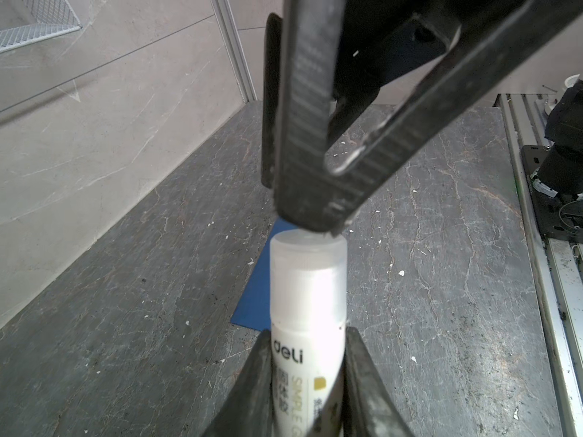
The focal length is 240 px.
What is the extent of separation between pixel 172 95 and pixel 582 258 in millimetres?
816

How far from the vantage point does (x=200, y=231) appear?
1.529ft

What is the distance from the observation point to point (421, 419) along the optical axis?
234 mm

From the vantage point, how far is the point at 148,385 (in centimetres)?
31.5

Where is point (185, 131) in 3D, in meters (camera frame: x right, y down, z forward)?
(-0.280, -0.219, 0.670)

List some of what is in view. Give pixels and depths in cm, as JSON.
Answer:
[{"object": "white glue stick", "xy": [309, 295], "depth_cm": 7.2}]

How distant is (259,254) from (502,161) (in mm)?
461

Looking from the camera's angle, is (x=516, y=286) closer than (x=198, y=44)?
Yes

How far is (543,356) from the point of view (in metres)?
0.238

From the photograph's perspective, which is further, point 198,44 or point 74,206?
point 198,44

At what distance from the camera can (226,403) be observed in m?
0.069

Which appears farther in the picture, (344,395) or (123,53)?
(123,53)

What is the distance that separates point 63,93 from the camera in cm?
45.1

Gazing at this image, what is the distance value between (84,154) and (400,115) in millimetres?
614

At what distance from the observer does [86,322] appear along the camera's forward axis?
393 millimetres

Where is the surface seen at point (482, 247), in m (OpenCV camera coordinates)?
(0.267, 0.037, 0.323)

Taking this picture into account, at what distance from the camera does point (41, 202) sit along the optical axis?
0.456 m

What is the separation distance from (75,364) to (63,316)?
0.095 meters
